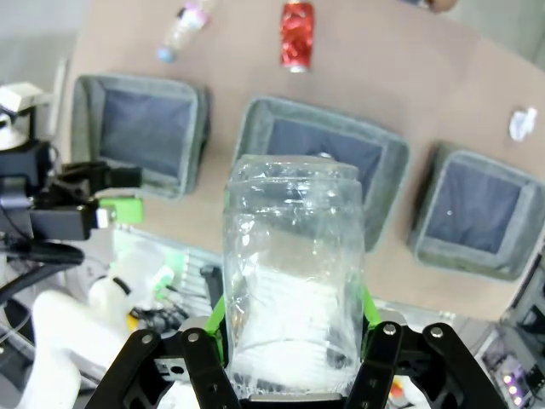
Question: Which sits further from the lens, the bottle at column 293, row 273 or pixel column 149, row 131?
Answer: pixel column 149, row 131

Question: Identify whichever of pixel column 154, row 290 and pixel column 530, row 221 lies farther from the camera.
Answer: pixel column 154, row 290

Question: Can you see whether pixel column 104, row 121 or pixel column 297, row 340 is farther from the camera?
Answer: pixel column 104, row 121

Question: Let me know the depth of pixel column 333, row 63.
Answer: 20.4 inches

